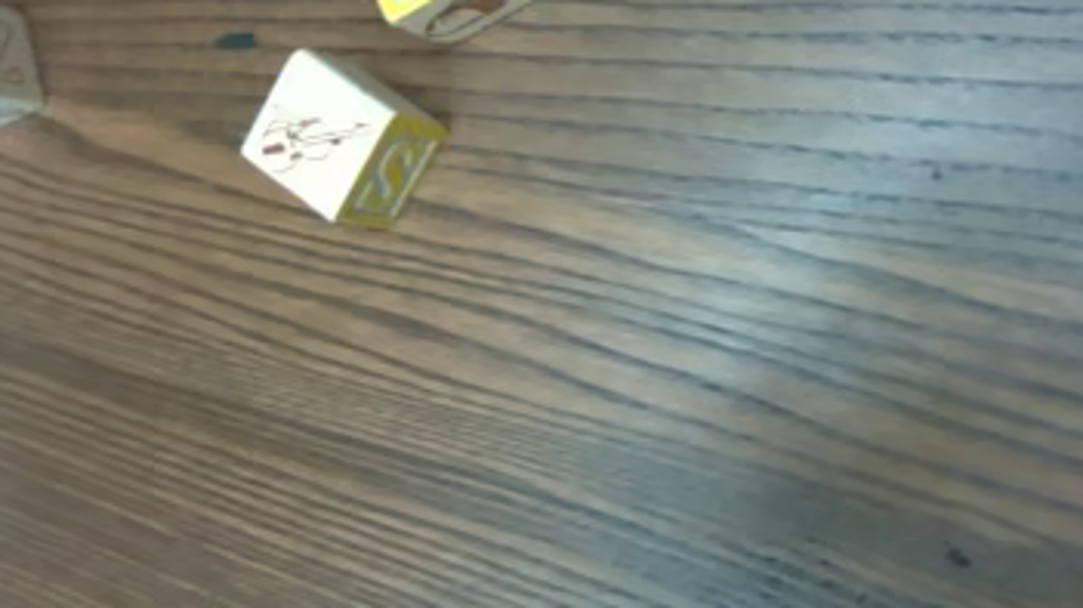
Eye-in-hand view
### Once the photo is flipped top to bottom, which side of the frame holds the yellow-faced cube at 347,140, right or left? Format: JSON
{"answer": "left"}

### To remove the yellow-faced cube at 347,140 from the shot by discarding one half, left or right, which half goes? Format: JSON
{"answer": "left"}

